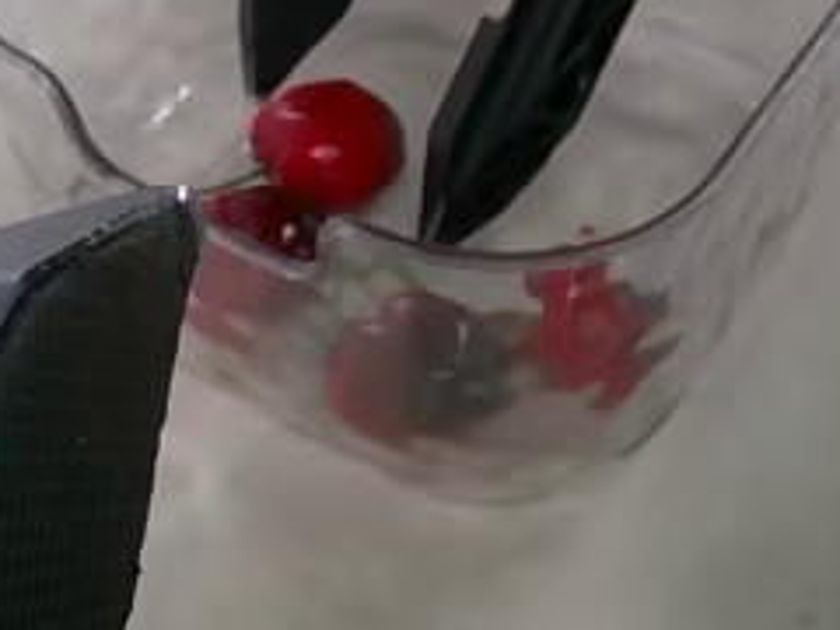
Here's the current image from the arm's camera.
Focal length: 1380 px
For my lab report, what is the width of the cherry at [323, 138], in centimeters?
2.8
